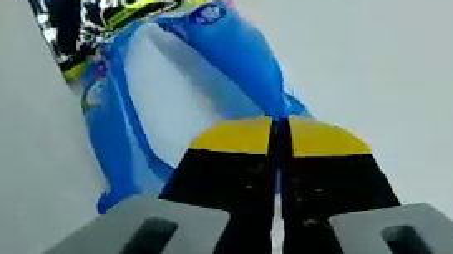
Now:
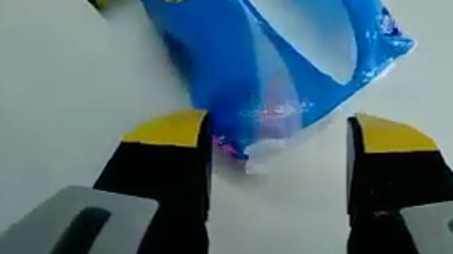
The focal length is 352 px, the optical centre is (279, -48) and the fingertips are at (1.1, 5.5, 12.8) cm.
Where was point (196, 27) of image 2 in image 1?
[103, 140]
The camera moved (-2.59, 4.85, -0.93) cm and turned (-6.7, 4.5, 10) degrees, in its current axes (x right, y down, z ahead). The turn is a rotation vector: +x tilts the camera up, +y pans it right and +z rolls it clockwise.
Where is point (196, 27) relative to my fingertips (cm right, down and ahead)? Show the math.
In image 1: (103, 140)
Lens distortion: too large to triangulate
Depth by eye: about 14.8 cm
Right of the camera: about -3.6 cm
Down from the camera: about 3.3 cm
From the fingertips = (right, down, depth) - fingertips = (-3.6, 3.3, 14.8) - (1.1, 5.5, 12.8) = (-4.7, -2.2, 2.0) cm
If I closed now, would that point be between the fingertips? no
